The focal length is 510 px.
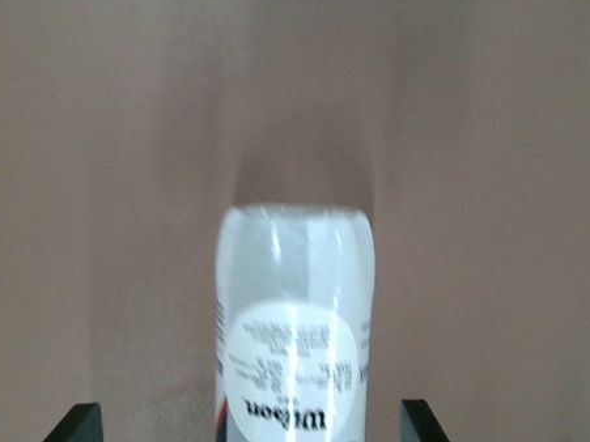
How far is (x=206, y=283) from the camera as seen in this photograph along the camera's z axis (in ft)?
0.94

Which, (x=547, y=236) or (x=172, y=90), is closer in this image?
(x=172, y=90)

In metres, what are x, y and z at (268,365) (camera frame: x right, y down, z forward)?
(-0.011, 0.061, 0.212)

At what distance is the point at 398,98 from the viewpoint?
0.28 metres

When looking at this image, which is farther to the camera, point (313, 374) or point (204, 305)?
point (204, 305)

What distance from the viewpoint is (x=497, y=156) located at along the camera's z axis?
0.962ft

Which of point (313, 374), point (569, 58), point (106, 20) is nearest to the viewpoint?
point (313, 374)

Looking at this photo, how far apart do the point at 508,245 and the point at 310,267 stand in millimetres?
147

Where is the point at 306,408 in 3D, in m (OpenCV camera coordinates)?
(0.005, 0.079, 0.211)

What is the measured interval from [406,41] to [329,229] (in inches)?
5.17

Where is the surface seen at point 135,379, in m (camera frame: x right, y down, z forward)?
(-0.092, 0.092, 0.289)

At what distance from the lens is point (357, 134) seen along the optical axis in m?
0.28

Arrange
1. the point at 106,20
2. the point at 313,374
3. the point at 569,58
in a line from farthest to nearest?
1. the point at 569,58
2. the point at 106,20
3. the point at 313,374

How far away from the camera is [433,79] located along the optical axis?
0.28m

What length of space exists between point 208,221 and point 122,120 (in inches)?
2.83

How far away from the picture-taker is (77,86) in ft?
0.88

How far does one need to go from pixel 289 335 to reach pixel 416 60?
6.69 inches

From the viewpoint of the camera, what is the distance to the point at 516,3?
0.28 meters

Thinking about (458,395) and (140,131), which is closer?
(140,131)

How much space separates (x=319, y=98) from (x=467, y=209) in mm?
107

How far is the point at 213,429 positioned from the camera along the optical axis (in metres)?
0.30

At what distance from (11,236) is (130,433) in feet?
0.43

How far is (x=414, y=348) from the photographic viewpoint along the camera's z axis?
0.30 m
